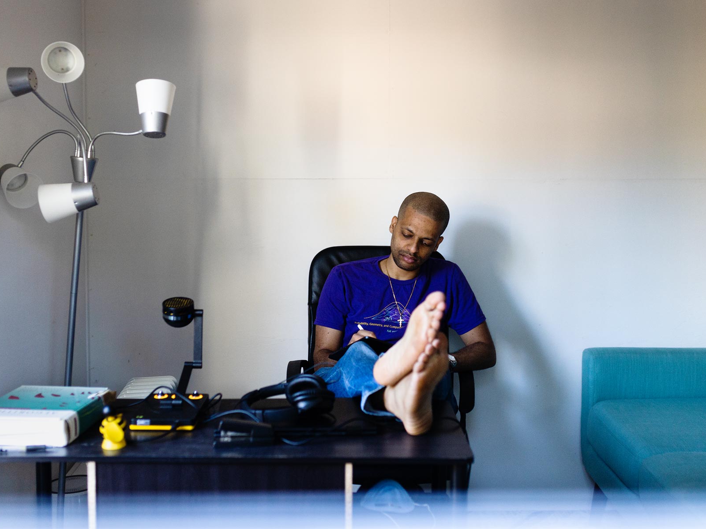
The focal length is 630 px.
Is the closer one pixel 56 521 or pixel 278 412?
pixel 278 412

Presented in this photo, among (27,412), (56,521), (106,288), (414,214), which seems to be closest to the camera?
(27,412)

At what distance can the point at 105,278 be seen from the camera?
8.54 feet

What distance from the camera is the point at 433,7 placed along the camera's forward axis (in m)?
2.57

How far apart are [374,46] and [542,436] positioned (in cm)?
179

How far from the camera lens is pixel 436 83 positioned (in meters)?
2.59

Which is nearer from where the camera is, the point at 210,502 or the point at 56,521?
the point at 210,502

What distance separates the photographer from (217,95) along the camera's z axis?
2.56 metres

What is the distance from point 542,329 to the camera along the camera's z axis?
2705 millimetres

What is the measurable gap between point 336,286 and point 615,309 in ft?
4.09

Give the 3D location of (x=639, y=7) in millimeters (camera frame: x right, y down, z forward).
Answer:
(1162, -1045, 2602)

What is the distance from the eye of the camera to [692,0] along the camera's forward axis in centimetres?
261

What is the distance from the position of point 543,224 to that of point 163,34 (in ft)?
5.68

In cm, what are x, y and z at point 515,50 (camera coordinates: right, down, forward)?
(66, -87, 260)

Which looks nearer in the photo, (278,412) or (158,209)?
(278,412)

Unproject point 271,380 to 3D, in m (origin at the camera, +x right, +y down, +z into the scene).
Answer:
(-0.35, 0.49, 2.69)

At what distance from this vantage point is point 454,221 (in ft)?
8.65

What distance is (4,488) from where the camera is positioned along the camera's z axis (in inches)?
75.0

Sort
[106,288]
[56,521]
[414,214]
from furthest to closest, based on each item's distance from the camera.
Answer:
[106,288] > [414,214] > [56,521]

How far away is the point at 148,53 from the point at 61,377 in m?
1.31

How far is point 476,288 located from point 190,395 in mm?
1451

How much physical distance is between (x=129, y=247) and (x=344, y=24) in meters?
1.26

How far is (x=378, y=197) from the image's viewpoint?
8.55ft
